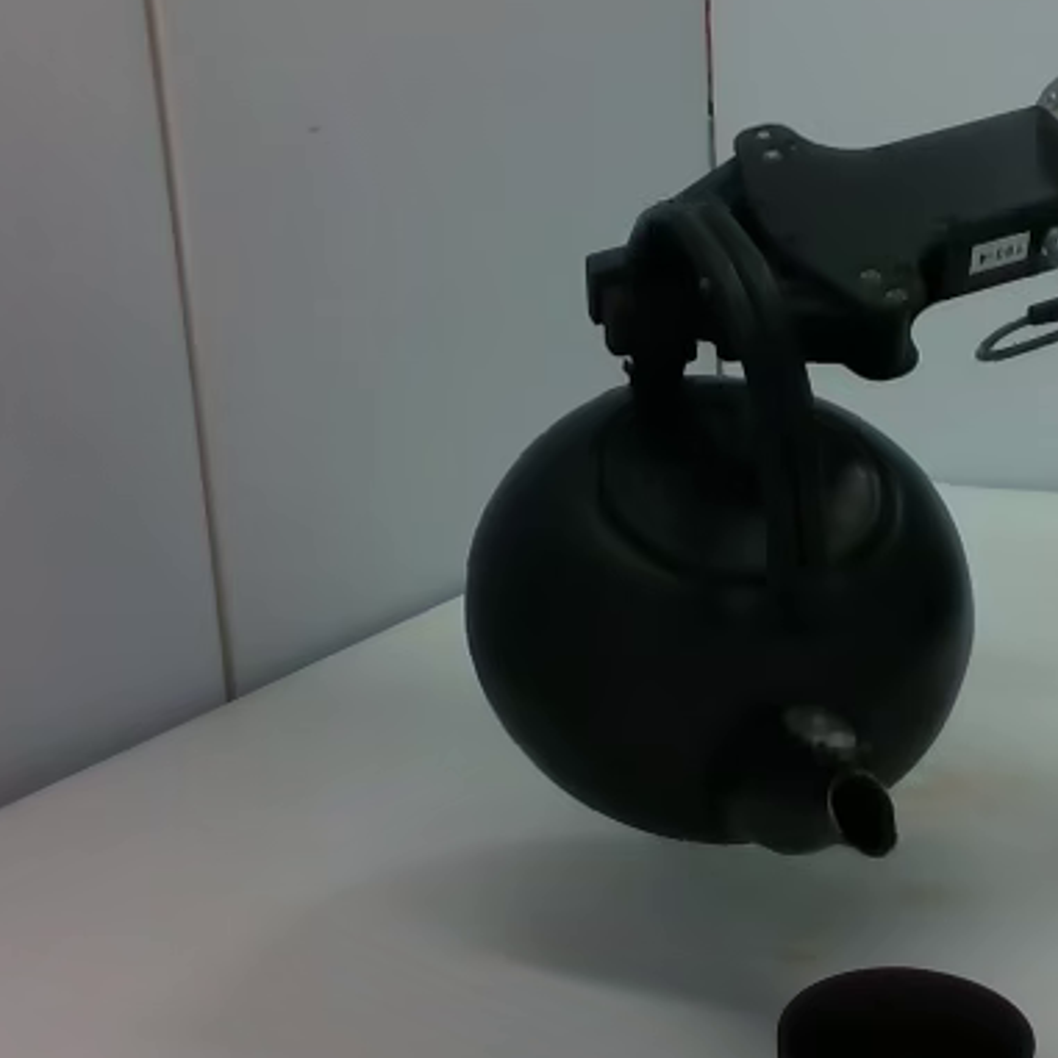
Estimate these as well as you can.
Question: Which half, top or bottom, does the teapot occupy after the frame is given a three-quarter turn clockwise?
Answer: top

Question: Suppose the spout gets nudged to the right in the picture; would it end up more centred?
Answer: no

Question: Of the two sideways gaps around the teapot, is the gap to the left border the larger one?
Answer: yes

